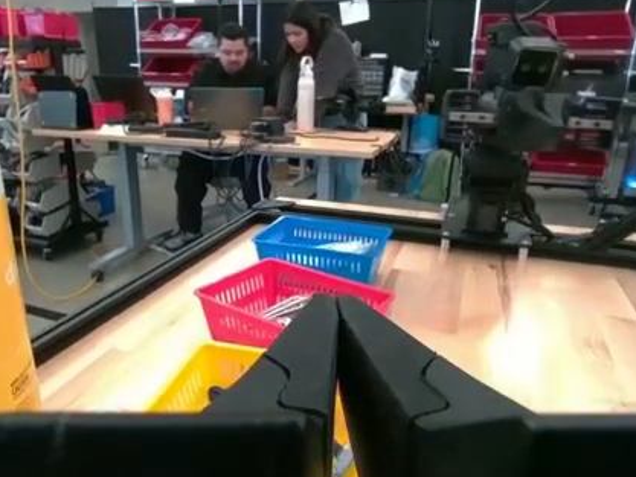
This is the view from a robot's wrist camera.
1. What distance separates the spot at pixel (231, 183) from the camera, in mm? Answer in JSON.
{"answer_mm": 2976}
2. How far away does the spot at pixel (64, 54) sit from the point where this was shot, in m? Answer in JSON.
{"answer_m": 3.015}
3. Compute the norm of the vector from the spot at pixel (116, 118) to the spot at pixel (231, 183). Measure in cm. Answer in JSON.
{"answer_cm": 82.6}
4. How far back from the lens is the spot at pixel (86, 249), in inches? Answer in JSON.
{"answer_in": 120.1}
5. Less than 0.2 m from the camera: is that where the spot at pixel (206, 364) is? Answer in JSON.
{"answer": false}
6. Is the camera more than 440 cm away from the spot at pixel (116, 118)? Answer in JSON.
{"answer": false}
